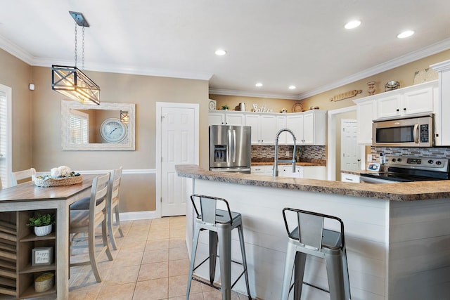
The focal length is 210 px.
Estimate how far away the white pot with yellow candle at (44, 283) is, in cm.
172.9
